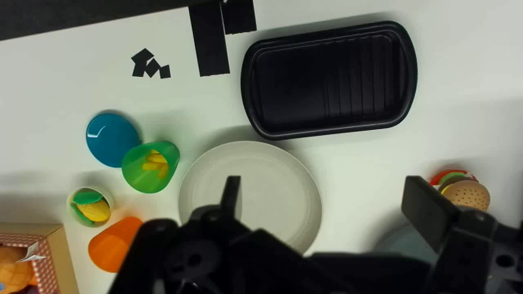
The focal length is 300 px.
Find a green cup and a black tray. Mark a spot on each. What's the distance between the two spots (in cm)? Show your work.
Green cup: at (133, 165), depth ≈ 46.4 cm
Black tray: at (294, 90), depth ≈ 47.3 cm
Difference across the image ≈ 27.7 cm
Depth difference = 47.3 - 46.4 = 0.9 cm
Distance = sqrt(difference across the image^2 + depth difference^2) = sqrt(27.7^2 + 0.9^2) = 27.7 cm
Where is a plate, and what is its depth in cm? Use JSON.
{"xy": [282, 175], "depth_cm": 51.2}
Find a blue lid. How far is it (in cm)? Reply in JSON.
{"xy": [110, 139], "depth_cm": 52.6}
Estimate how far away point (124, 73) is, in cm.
49.0
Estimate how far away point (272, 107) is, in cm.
48.3
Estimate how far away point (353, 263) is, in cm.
9.2
